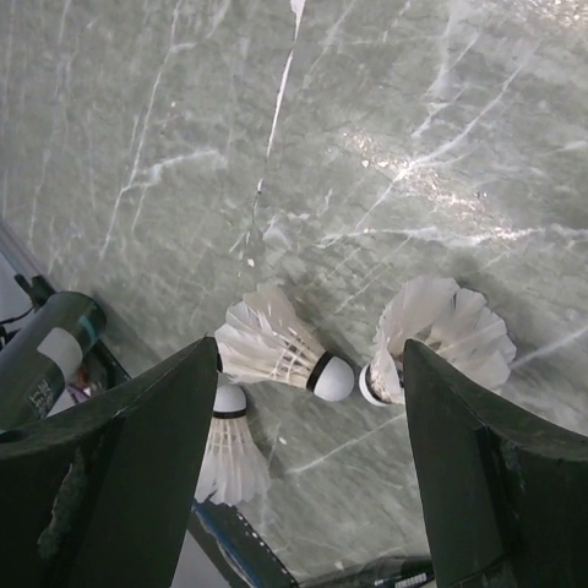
**Question:** How far left/right must the TCP travel to sit in line with the dark cylindrical tube at (x=15, y=391), in mm? Number only. Use signs: + is right.
**Answer:** -242

**Question:** Does the TCP fall short of the white feather shuttlecock at (x=235, y=471) after 20 mm along its heading? Yes or no?
**Answer:** yes

**Question:** I need the approach-axis distance from the fingertips to the dark cylindrical tube at (x=15, y=391). [mm] Number only.
**Answer:** 98

**Question:** Left or right: where is the white feather shuttlecock at (x=235, y=471) relative to the jaws?
**Answer:** left

